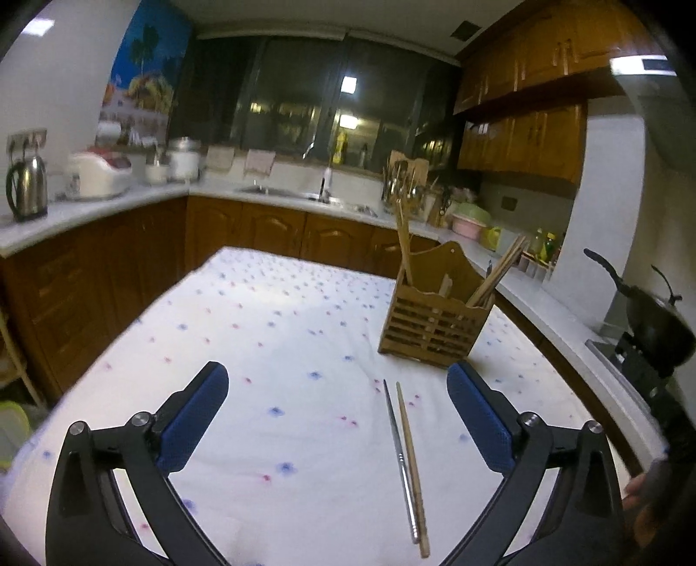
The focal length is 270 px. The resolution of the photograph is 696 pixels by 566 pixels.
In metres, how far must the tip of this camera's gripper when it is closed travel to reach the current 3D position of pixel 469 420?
0.071

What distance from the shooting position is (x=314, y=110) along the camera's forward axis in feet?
5.596

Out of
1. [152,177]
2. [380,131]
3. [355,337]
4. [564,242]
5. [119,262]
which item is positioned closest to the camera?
[355,337]

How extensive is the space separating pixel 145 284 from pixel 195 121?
1.509 m

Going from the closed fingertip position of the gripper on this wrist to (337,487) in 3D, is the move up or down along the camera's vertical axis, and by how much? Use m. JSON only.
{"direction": "down", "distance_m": 0.143}

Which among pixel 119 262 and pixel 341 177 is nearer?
pixel 119 262

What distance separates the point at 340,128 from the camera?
1.759 m

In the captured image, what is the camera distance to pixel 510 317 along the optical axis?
0.678 metres

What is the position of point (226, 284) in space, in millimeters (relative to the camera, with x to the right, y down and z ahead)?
(-205, -3, 479)

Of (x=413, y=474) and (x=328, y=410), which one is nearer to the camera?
(x=413, y=474)

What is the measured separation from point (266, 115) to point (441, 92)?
1.399m

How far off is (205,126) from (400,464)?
238.3 cm

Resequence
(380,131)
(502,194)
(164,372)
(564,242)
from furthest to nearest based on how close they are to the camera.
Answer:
(380,131) → (502,194) → (564,242) → (164,372)

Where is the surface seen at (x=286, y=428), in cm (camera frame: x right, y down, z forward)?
(-4.9, 14.2, 24.0)

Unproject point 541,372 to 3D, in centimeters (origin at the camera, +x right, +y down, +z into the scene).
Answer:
(41.1, 17.0, 39.7)

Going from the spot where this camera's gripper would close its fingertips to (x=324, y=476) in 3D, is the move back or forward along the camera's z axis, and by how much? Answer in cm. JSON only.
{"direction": "forward", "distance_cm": 6.7}

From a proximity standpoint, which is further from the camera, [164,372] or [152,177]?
[152,177]

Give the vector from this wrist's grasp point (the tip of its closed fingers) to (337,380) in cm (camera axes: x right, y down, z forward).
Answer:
(0.3, 8.3, 19.3)

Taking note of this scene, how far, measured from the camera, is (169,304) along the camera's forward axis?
37.2 centimetres

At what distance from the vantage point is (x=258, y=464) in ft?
0.637

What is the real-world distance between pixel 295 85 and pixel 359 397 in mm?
2156

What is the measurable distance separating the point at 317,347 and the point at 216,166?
1.830m

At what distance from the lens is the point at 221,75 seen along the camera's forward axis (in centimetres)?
154.9

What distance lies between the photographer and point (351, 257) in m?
1.407

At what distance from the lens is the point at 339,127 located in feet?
5.765

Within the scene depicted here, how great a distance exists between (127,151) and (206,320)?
1.625m

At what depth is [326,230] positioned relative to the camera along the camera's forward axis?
4.438 feet
